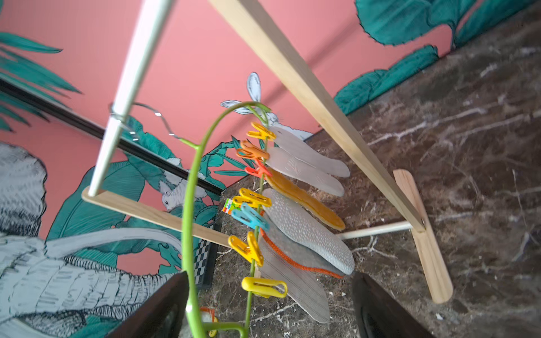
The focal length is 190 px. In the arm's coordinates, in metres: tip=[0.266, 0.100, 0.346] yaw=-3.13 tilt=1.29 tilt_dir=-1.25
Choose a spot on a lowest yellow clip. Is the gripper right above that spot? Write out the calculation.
Lowest yellow clip: at (264, 287)
Going straight down, the gripper lands at: (440, 322)
Offset right in the image ≈ -0.100 m
Offset up in the image ≈ 0.022 m
Image right, in the arm's axes = (cos(yaw), sin(yaw)) = (cos(-3.13), sin(-3.13)) = (-1.000, -0.012)
Image up, in the arm's axes = (-sin(yaw), cos(yaw)) = (0.012, -1.000)
Move = offset right × image right + offset up × image up = -0.100 × (-1.000, -0.012) + 0.022 × (0.012, -1.000) = (0.100, -0.021) m
New position = tip + move = (0.266, 0.100) + (0.100, -0.021) = (0.366, 0.079) m
Distance to move = √(0.100² + (-0.021)²) = 0.102 m
Lined up (within 0.02 m)? 0.102 ≥ 0.02, so no
